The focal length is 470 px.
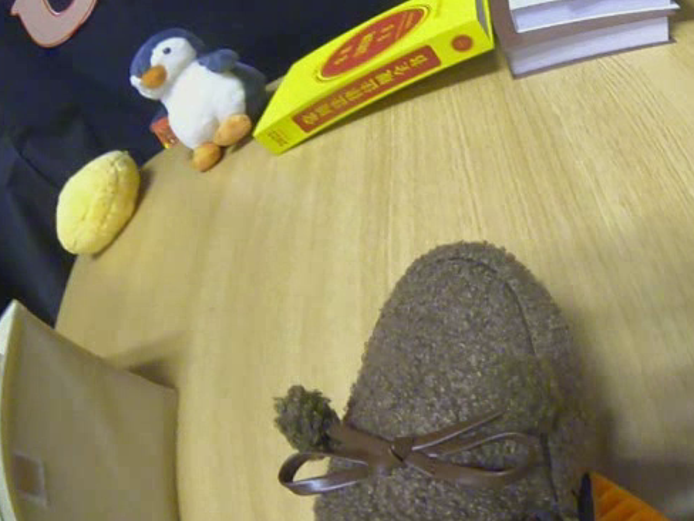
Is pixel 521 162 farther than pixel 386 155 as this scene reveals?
No

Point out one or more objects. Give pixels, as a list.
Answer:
- fuzzy brown shoe (458, 403)

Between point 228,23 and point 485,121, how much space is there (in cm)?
55.8

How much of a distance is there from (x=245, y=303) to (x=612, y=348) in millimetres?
284

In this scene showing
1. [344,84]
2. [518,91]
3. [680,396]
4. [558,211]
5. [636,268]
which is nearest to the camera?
[680,396]

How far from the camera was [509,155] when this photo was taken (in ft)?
1.025

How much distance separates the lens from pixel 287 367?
31.4cm

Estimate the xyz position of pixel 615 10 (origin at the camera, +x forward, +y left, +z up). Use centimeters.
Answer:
(29.1, -18.9, 24.8)

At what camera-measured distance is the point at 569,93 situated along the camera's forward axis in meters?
0.320

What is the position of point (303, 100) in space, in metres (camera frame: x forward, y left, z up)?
(0.445, 0.057, 0.177)

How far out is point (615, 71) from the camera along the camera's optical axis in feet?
1.015

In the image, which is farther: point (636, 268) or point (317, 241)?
point (317, 241)

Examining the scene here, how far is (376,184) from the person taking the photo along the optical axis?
37.3cm

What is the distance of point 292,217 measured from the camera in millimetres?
412

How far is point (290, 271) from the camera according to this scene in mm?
370

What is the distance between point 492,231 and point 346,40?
36.8 cm

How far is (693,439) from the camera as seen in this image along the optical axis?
143mm

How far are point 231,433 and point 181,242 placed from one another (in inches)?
10.96
